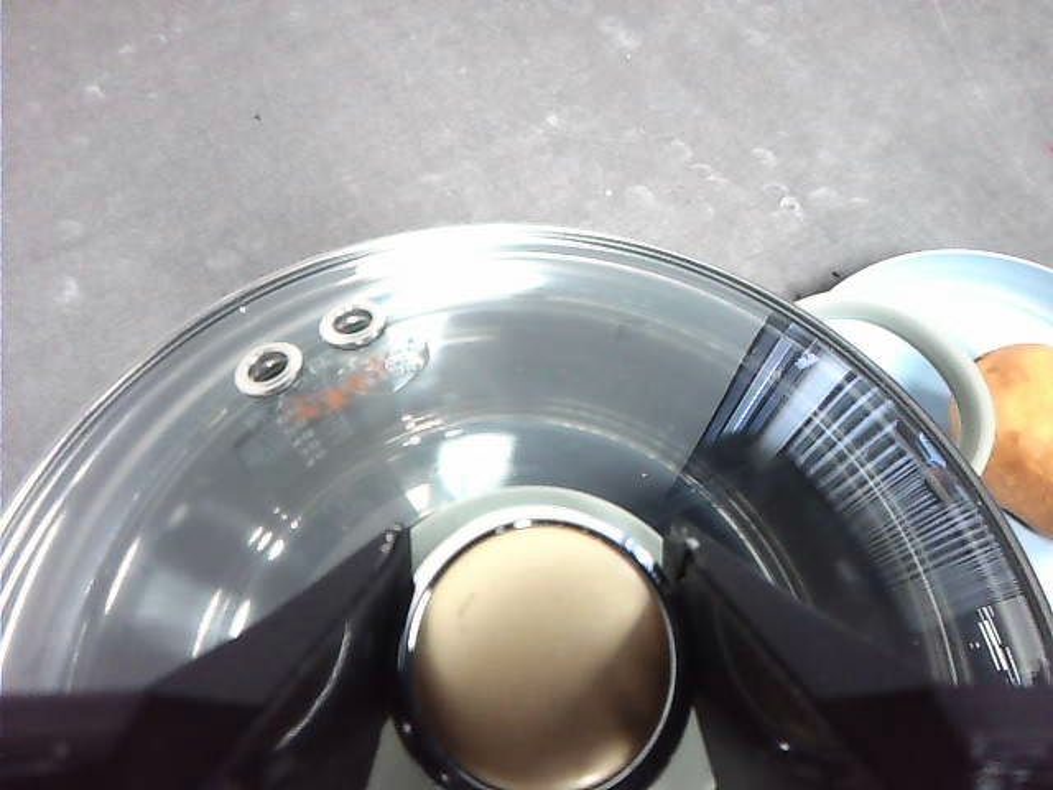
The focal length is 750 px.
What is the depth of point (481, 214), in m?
0.381
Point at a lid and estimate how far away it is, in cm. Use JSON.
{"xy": [403, 379], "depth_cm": 20.0}
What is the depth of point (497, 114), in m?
0.408
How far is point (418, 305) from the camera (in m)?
0.200
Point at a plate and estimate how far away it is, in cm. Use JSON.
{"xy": [989, 297], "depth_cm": 36.1}
